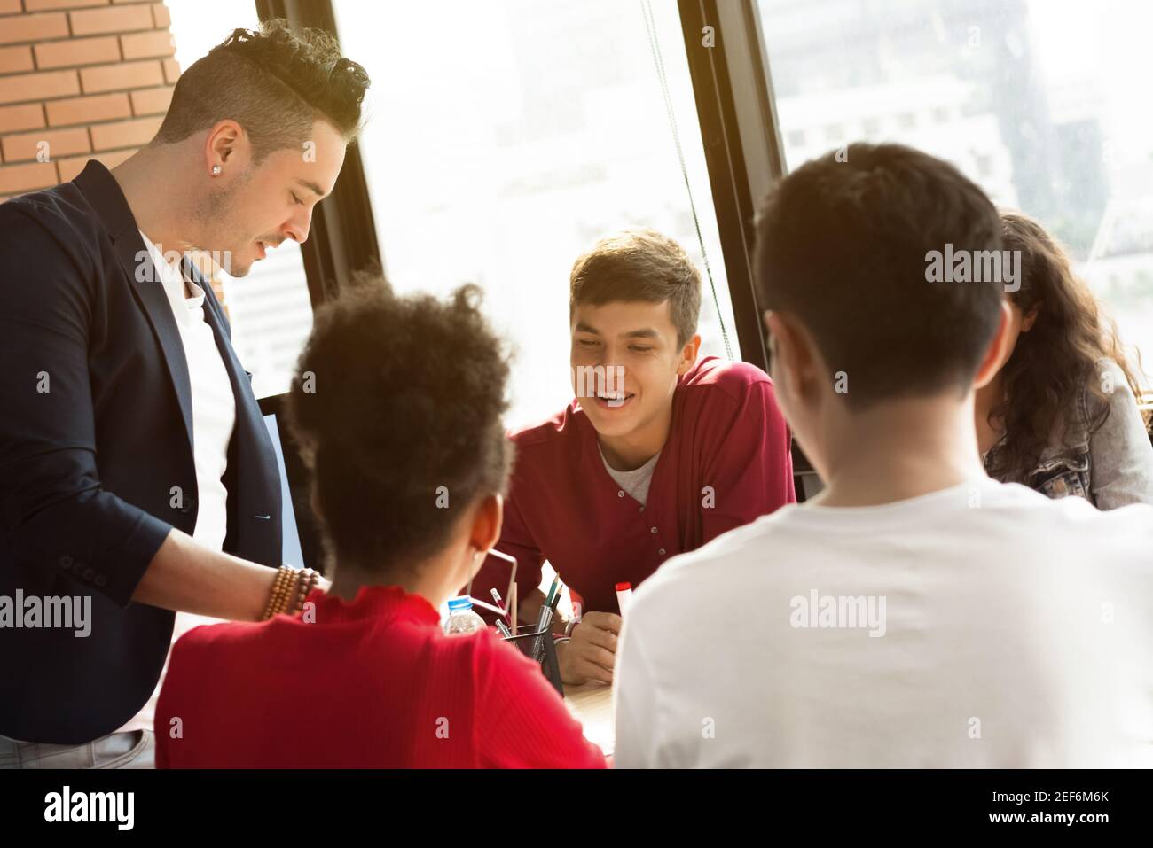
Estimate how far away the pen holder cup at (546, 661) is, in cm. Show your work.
Edges: (508, 637), (565, 694)
Real size ≈ 12.4 cm
Apparent size = sqrt((565 - 508)^2 + (694 - 637)^2) = 81 px
Focal length ≈ 1100 px
Depth = focal length * real size / apparent size = 1100 * 12.4 / 81 = 168.4 cm
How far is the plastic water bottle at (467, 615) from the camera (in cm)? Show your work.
Edges: (444, 624), (486, 624)
Real size ≈ 6.7 cm
Apparent size = 486 - 444 = 42 px
Depth = focal length * real size / apparent size = 1100 * 6.7 / 42 = 175.5 cm
